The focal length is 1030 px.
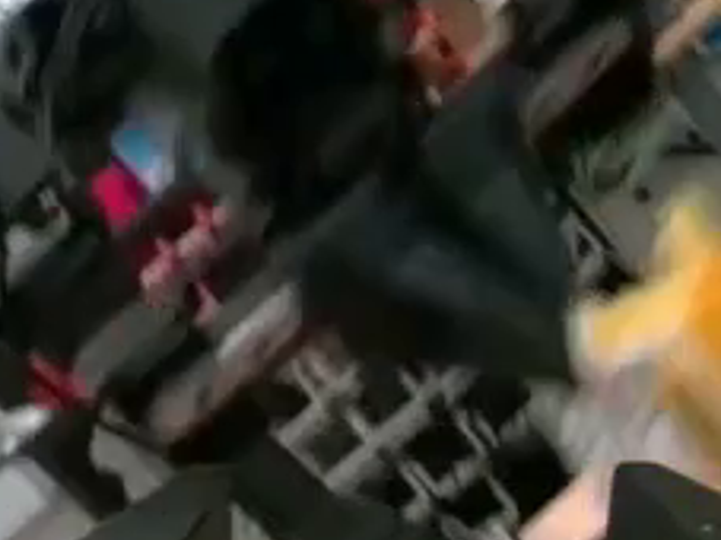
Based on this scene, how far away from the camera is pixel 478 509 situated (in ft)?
7.557

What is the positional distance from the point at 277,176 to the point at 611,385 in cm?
10.9

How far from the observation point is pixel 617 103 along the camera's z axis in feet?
1.005

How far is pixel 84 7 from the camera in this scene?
286mm

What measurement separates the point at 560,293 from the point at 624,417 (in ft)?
0.143

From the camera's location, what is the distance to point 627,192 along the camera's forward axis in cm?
390.7

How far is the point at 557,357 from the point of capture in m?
0.223

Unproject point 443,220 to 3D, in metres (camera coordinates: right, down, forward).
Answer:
(0.020, -0.012, 0.254)

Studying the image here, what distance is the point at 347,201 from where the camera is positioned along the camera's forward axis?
10.17 inches

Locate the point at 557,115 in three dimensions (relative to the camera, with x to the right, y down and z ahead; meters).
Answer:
(0.055, -0.043, 0.293)

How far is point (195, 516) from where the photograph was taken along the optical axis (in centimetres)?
8.8

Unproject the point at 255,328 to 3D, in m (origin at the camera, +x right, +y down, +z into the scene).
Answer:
(-0.027, 0.015, 0.262)

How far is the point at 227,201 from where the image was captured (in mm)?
279

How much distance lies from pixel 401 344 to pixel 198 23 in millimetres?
89

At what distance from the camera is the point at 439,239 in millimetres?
254
